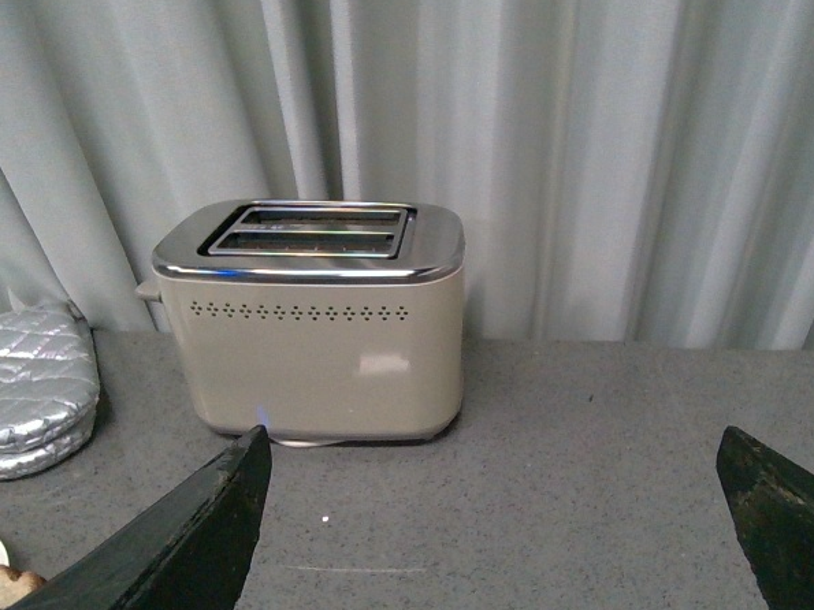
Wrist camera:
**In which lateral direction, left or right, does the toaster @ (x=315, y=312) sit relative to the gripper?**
left

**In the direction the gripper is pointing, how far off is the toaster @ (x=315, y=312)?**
11.3 in

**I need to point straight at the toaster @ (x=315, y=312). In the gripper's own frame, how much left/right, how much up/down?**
4.1 in left / 5.3 in down

